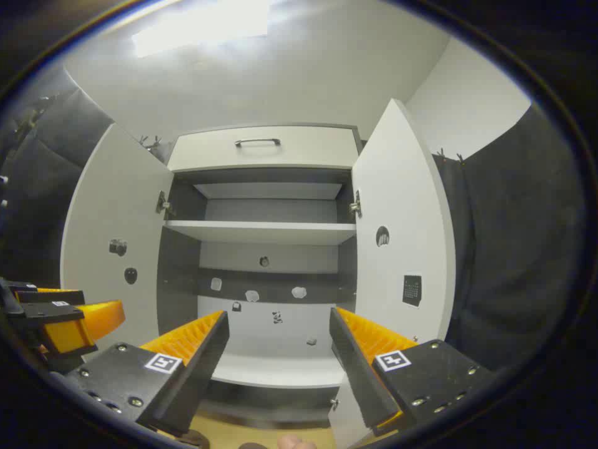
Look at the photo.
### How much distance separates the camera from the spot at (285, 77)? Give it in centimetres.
136.9 cm

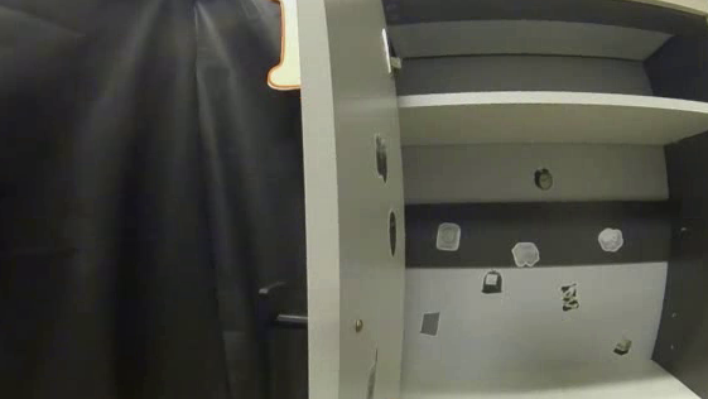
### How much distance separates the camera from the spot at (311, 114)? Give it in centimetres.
18.3 cm

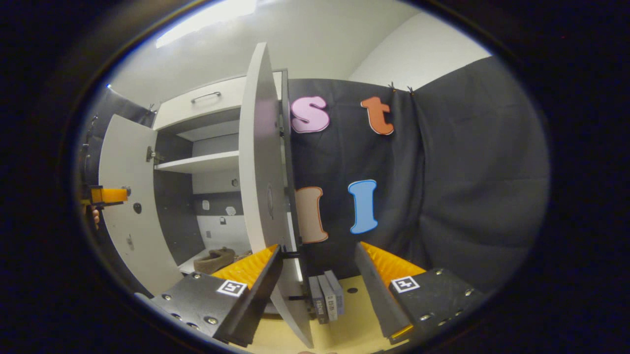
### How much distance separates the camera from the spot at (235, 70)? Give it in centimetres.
144.6 cm

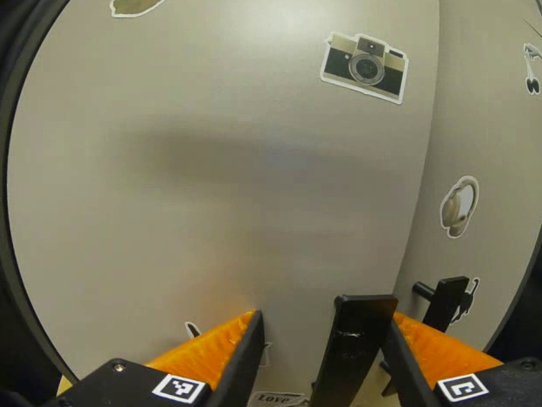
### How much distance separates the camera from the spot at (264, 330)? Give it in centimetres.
14.0 cm

